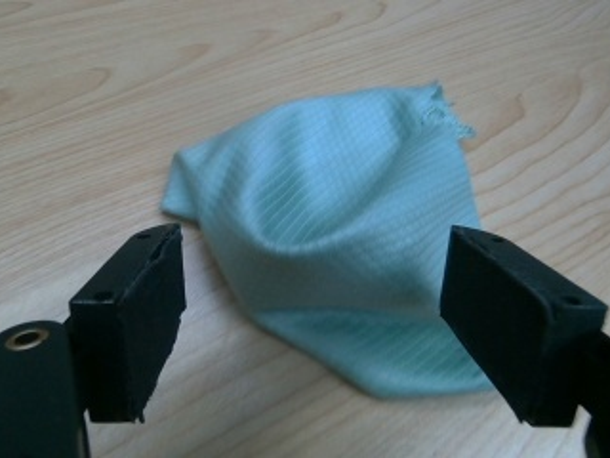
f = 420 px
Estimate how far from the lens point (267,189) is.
13.2 centimetres, roughly.

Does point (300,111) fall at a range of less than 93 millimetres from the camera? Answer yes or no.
no

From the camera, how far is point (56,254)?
It's roughly 13.1 centimetres from the lens.

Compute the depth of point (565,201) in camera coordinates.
I'd estimate 18.9 centimetres.

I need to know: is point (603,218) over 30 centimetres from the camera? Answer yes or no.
no

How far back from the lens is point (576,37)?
27.2 centimetres, roughly.

